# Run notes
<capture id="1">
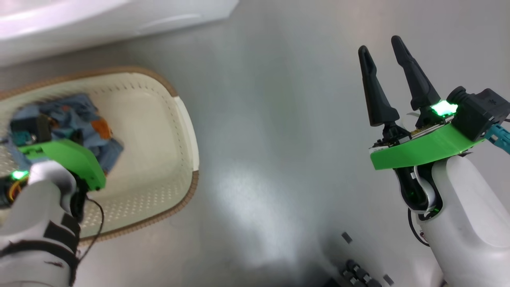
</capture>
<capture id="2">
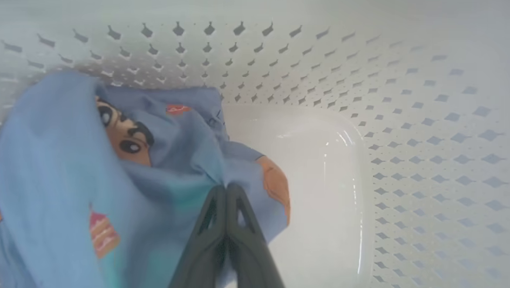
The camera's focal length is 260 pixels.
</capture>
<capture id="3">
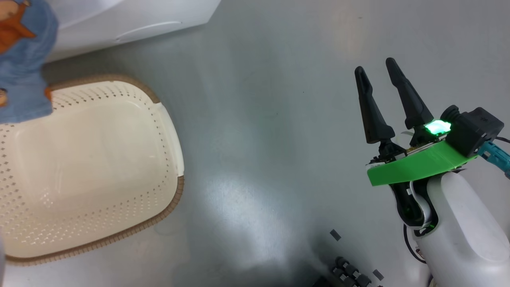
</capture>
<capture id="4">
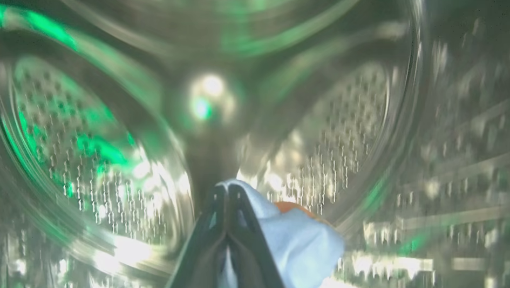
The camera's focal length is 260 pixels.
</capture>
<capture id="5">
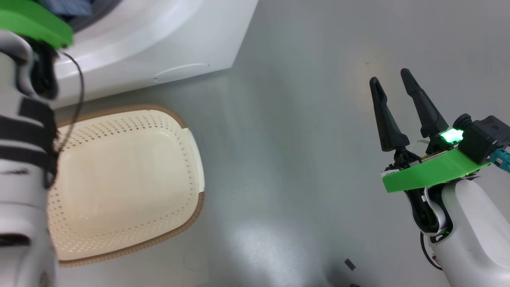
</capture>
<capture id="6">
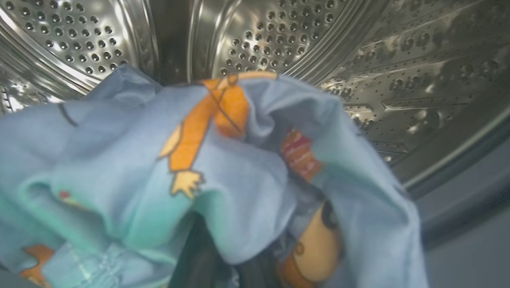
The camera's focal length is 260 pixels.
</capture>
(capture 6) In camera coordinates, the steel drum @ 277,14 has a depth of 36 cm.
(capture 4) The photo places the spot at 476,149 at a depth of 25 cm.
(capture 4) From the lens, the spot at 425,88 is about 31 cm away.
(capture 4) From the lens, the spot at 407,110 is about 32 cm away.
